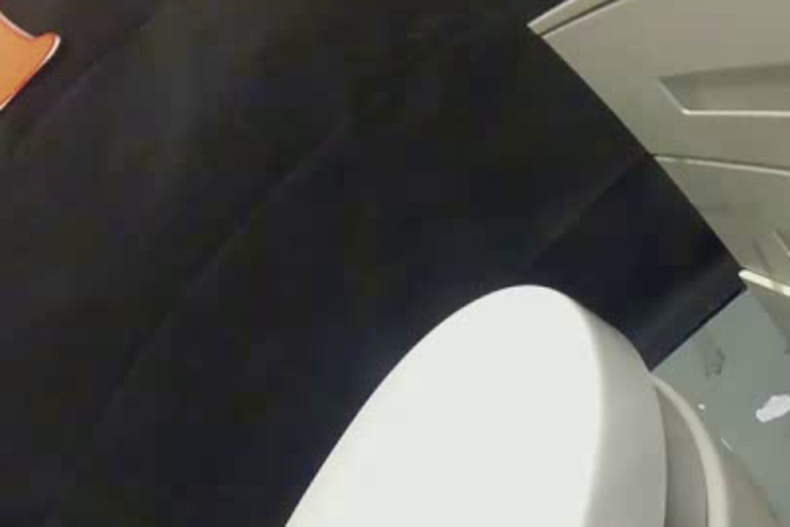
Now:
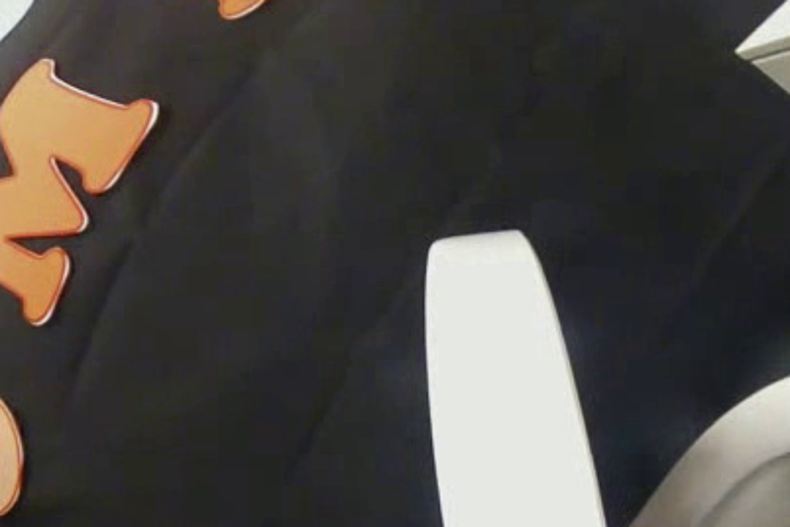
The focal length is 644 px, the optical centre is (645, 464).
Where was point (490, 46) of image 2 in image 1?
[374, 12]
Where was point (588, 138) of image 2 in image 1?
[441, 115]
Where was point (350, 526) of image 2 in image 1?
[145, 479]
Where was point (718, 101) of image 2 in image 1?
[583, 95]
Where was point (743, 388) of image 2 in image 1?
hidden
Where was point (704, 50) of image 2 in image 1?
hidden
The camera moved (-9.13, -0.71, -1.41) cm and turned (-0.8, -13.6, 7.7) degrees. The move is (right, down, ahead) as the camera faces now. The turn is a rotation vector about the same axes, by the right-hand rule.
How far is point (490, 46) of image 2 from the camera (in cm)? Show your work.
In image 1: (374, 12)
Lens distortion: too large to triangulate
Estimated depth ≈ 66.3 cm
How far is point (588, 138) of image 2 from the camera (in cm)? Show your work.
In image 1: (441, 115)
Lens distortion: too large to triangulate
Estimated depth ≈ 77.7 cm
